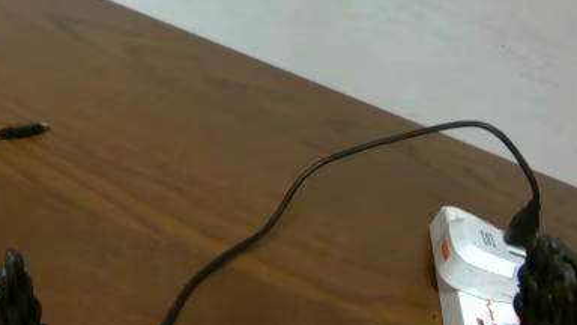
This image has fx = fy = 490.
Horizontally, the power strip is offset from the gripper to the right.
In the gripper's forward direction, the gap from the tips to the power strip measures 7.3 inches.
